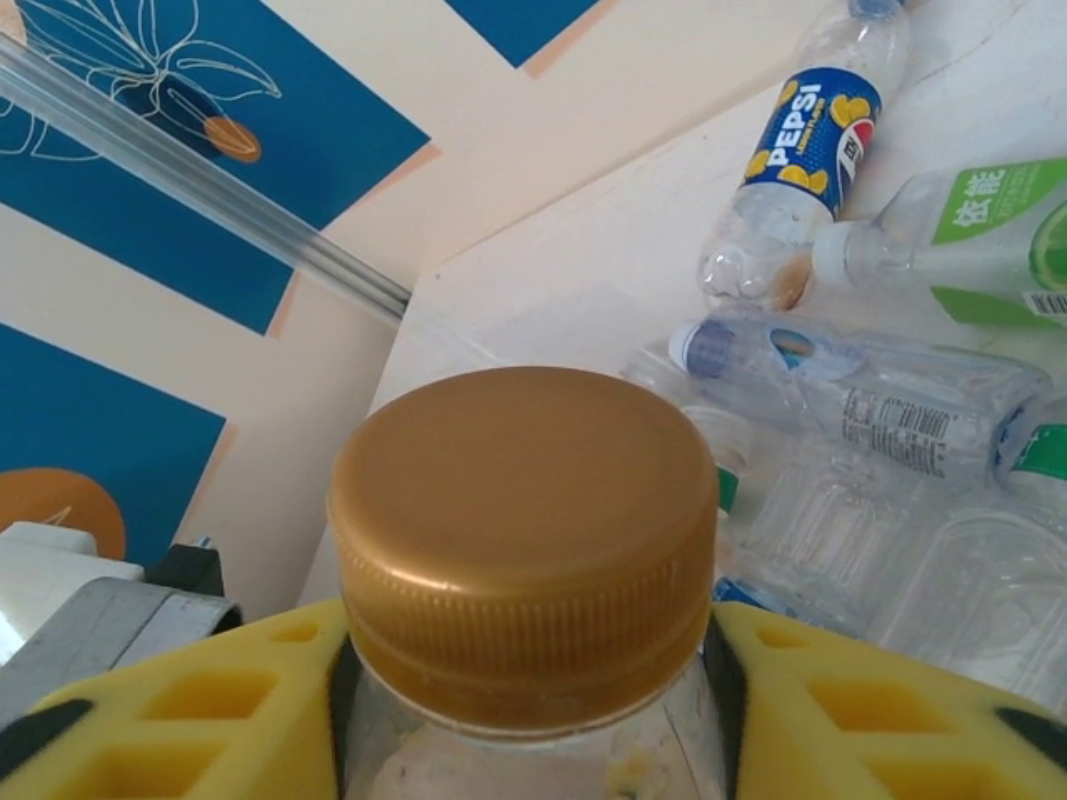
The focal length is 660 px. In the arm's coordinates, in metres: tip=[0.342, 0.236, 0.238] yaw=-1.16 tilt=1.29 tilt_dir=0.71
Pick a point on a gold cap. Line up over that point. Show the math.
Gold cap: pixel (525, 534)
Spot straight below the gripper: (960, 786)
Gap right in the picture ≈ 0.023 m, after correcting for the viewing angle (in raw pixels, the point is left of the landing spot)
Gap up in the picture ≈ -0.002 m
Picture right, in the arm's axes = (cos(yaw), sin(yaw)) = (cos(-1.16), sin(-1.16)) = (0.399, -0.917)
Picture up, in the arm's axes = (-sin(yaw), cos(yaw)) = (0.917, 0.399)
Move = gap right × picture right + gap up × picture up = 0.023 × (0.399, -0.917) + (-0.002) × (0.917, 0.399) = (0.007, -0.022) m
Goal = tip + move = (0.342, 0.236) + (0.007, -0.022) = (0.349, 0.214) m
Distance to move = √(0.007² + (-0.022)²) = 0.023 m
Lined up before the move (within 0.02 m)? 0.023 ≥ 0.02, so no
